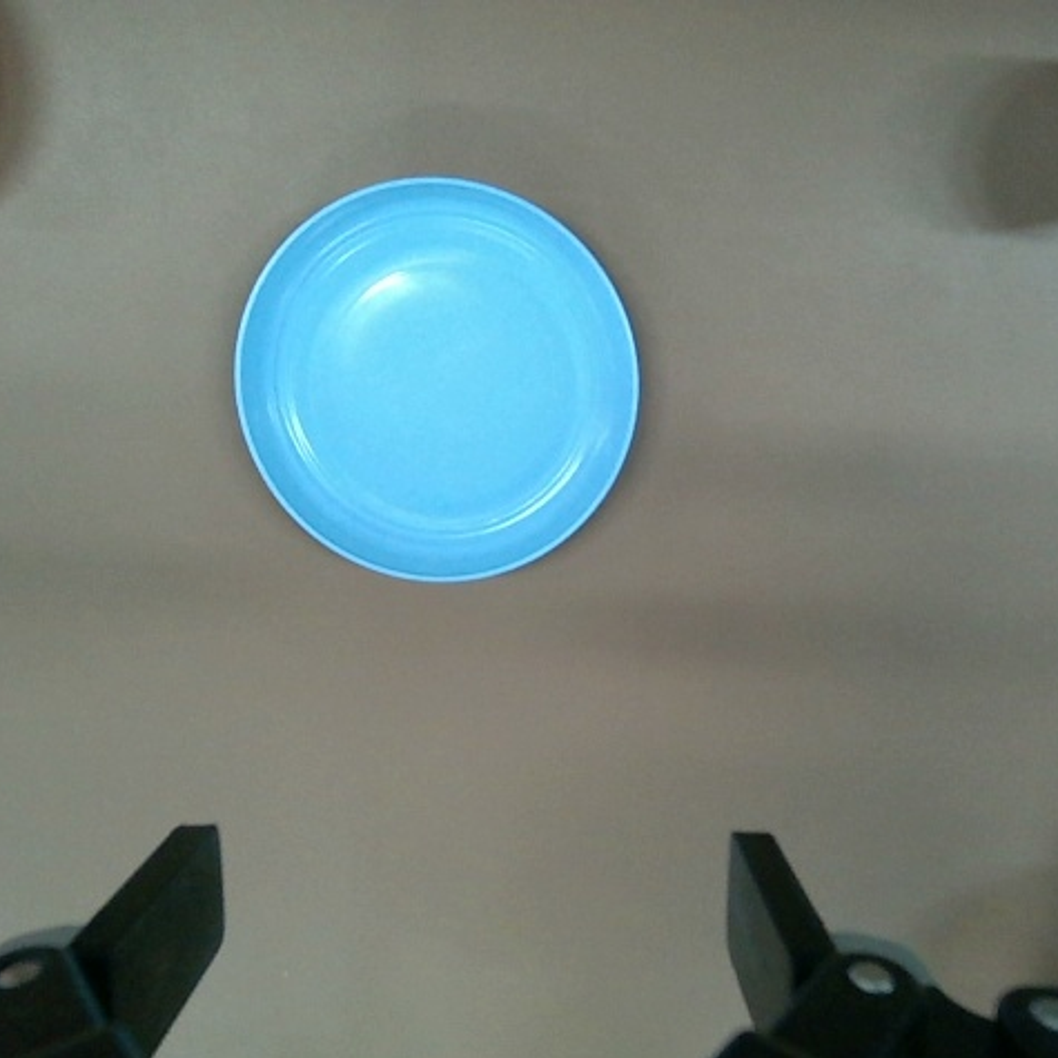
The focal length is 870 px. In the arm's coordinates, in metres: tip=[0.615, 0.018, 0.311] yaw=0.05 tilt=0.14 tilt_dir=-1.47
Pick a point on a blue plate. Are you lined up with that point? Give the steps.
Blue plate: pixel (437, 377)
Going straight down, the gripper lands at: (508, 505)
Error right in the picture: about -0.035 m
Error up in the picture: about 0.068 m
Picture right, in the arm's axes = (cos(yaw), sin(yaw)) = (cos(0.05), sin(0.05)) = (0.999, 0.050)
Picture up, in the arm's axes = (-sin(yaw), cos(yaw)) = (-0.050, 0.999)
Move = error right * picture right + error up * picture up = -0.035 * (0.999, 0.050) + 0.068 * (-0.050, 0.999) = (-0.038, 0.066) m
New position = tip + move = (0.615, 0.018) + (-0.038, 0.066) = (0.577, 0.084) m
Distance to move = sqrt((-0.038)^2 + 0.066^2) = 0.076 m
Lined up (within 0.02 m)? 0.076 >= 0.02, so no
